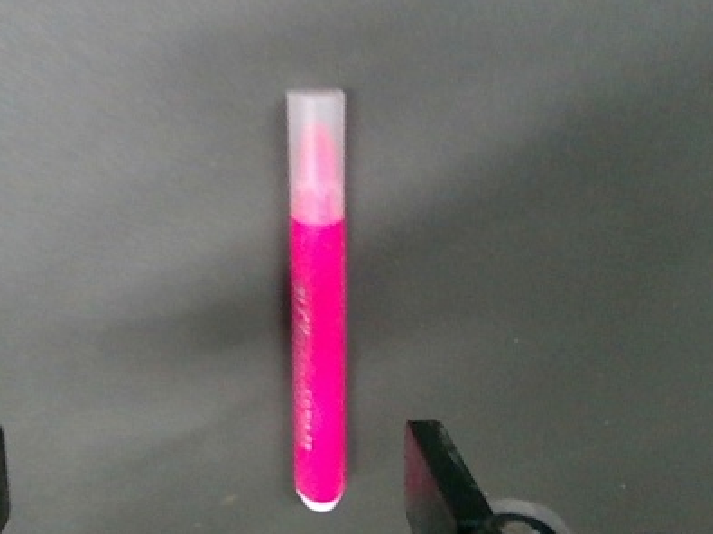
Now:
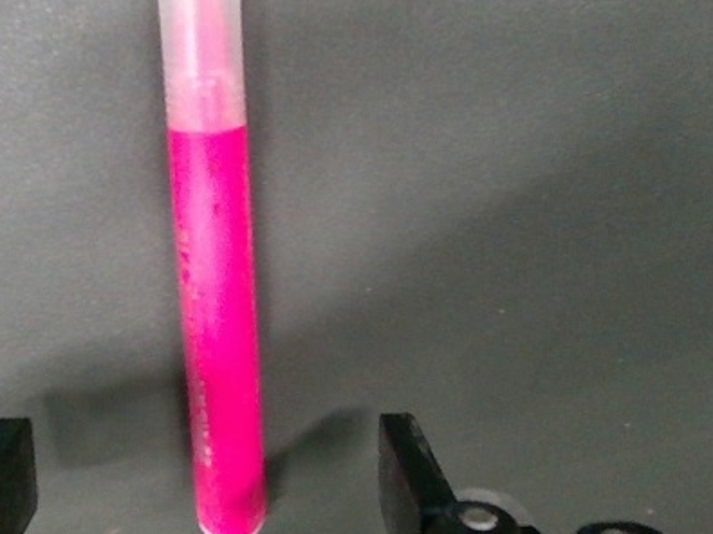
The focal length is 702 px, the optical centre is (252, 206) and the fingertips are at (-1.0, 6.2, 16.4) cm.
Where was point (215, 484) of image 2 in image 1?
[314, 461]
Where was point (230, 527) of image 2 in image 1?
[321, 493]
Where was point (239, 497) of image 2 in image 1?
[328, 472]
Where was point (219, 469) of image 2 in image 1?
[317, 450]
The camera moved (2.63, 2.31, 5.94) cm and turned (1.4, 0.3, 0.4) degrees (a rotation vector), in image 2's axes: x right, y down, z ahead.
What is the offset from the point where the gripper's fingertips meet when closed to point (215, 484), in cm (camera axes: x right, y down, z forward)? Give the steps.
In image 1: (314, 461)
Lens distortion: small
With the camera's turn undone = (314, 461) rotated by (-1.4, -0.3, -0.4) degrees = (313, 480)
Disparity in x = 313 - 215 = 98 px
Pixels from centre = 313 - 252 = 61 px
Depth = (focal length * move right - pixels from centre * move ahead) / disparity = (702 * 2.63 - 61 * 5.94) / 98 = (1846.26 - 362.34) / 98 = 1483.92 / 98 = 15.1 cm
Right of the camera = (x - centre x) * depth / focal length = (215 - 252) * 15.1 / 702 = -0.8 cm
Down from the camera = (y - centre y) * depth / focal length = (484 - 206) * 15.1 / 702 = 6.0 cm
From the fingertips = (right, down, depth) - fingertips = (-0.8, 6.0, 15.1) - (-1.0, 6.2, 16.4) = (0.2, -0.2, -1.3) cm
Is that point where the fingertips would close? yes
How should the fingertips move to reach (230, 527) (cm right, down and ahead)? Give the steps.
In image 1: (321, 493)
Lens distortion: small
With the camera's turn undone = (321, 493) rotated by (-1.4, -0.3, -0.4) degrees = (320, 513)
Disparity in x = 320 - 230 = 90 px
Pixels from centre = 320 - 252 = 68 px
Depth = (focal length * move right - pixels from centre * move ahead) / disparity = (702 * 2.63 - 68 * 5.94) / 90 = (1846.26 - 403.92) / 90 = 1442.34 / 90 = 16.0 cm
Right of the camera = (x - centre x) * depth / focal length = (230 - 252) * 16.0 / 702 = -0.5 cm
Down from the camera = (y - centre y) * depth / focal length = (527 - 206) * 16.0 / 702 = 7.3 cm
From the fingertips = (right, down, depth) - fingertips = (-0.5, 7.3, 16.0) - (-1.0, 6.2, 16.4) = (0.5, 1.1, -0.4) cm
Is that point where the fingertips would close? maybe
